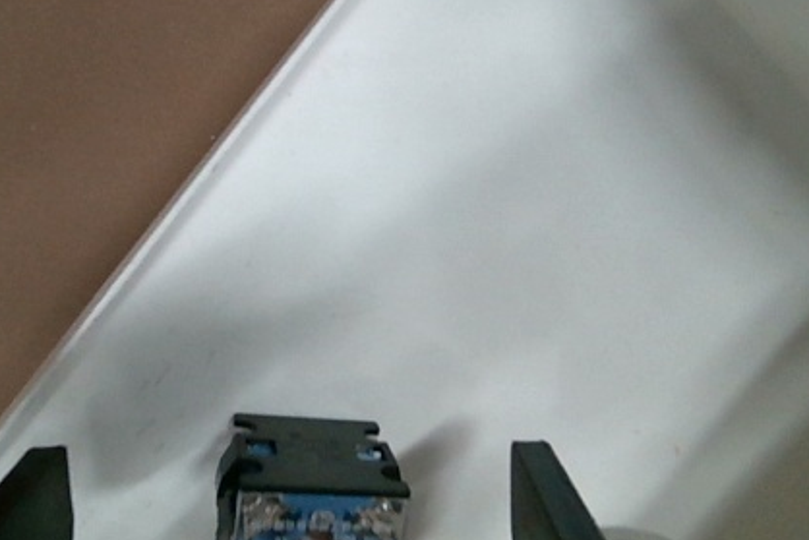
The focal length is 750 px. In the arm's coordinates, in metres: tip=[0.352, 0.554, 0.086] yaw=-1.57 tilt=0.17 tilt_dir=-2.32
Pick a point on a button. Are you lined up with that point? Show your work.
Button: at (308, 531)
Spot straight below the gripper: (290, 455)
Gap right in the picture: about 0.002 m
Gap up in the picture: about 0.000 m
Picture right, in the arm's axes = (cos(yaw), sin(yaw)) = (cos(-1.57), sin(-1.57)) = (0.001, -1.000)
Picture up, in the arm's axes = (-sin(yaw), cos(yaw)) = (1.000, 0.001)
Move = gap right * picture right + gap up * picture up = 0.002 * (0.001, -1.000) + 0.000 * (1.000, 0.001) = (0.000, -0.002) m
New position = tip + move = (0.352, 0.554) + (0.000, -0.002) = (0.352, 0.552) m
Length of the move = sqrt(0.000^2 + (-0.002)^2) = 0.002 m
Lined up (within 0.02 m)? 0.002 < 0.02, so yes
